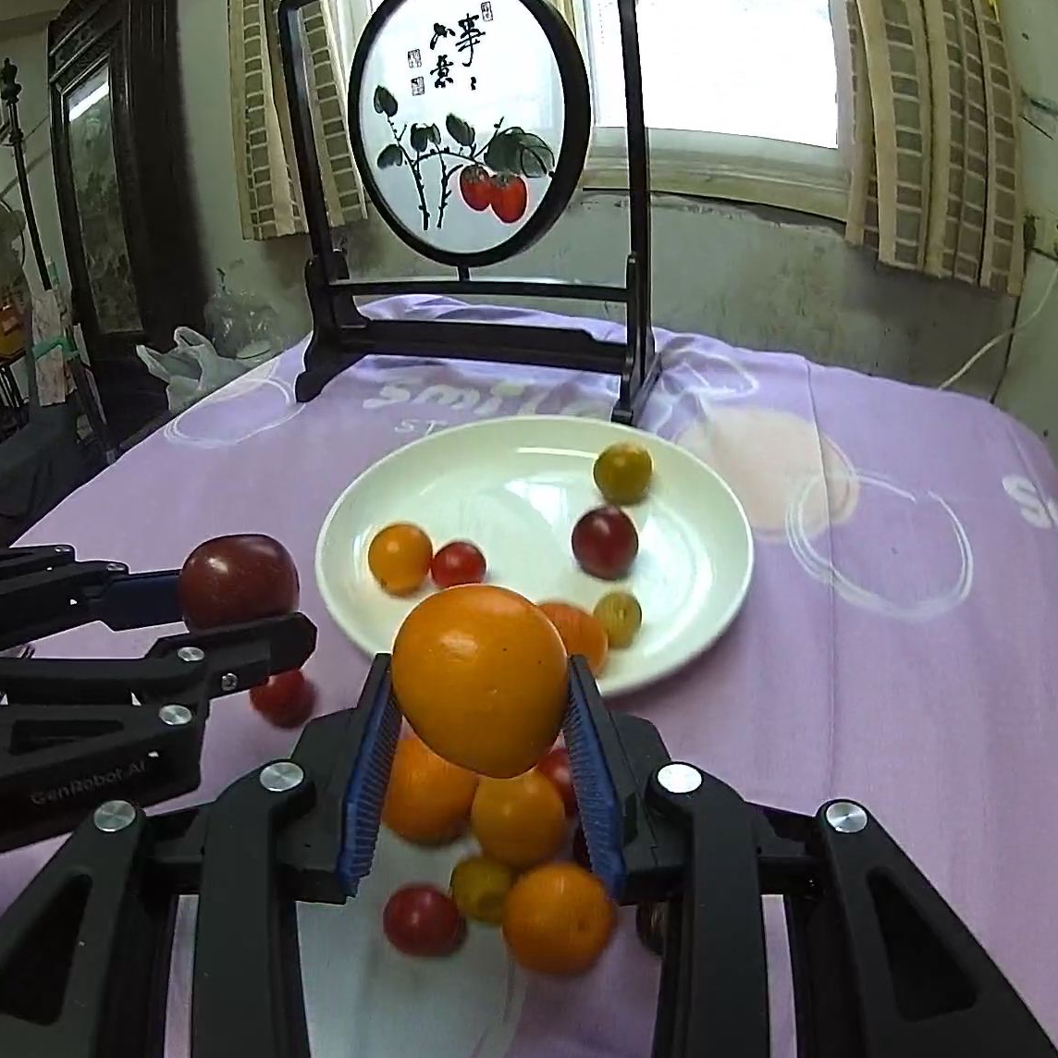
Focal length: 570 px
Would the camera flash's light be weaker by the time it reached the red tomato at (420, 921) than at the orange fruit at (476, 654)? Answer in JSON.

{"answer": "yes"}

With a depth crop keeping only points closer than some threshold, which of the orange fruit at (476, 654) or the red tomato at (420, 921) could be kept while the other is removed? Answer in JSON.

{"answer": "the orange fruit"}

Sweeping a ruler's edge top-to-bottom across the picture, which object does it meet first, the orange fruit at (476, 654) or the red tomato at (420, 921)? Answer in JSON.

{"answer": "the orange fruit"}

